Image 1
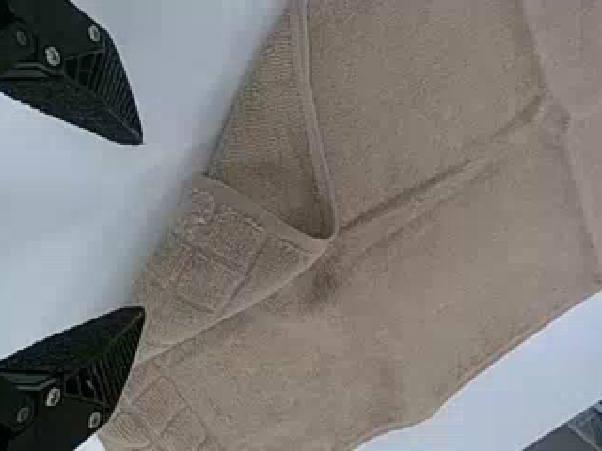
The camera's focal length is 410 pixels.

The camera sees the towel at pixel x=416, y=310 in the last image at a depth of 31.3 centimeters.
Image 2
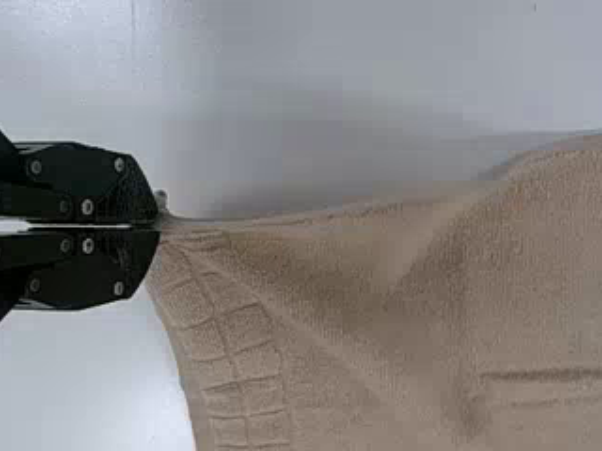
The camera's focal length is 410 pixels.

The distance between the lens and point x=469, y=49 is 22.3 centimeters.
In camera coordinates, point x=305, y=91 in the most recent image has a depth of 23.1 centimeters.
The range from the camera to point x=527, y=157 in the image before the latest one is 30.4 centimeters.
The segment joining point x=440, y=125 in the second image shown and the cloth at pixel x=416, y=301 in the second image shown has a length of 11.4 centimeters.
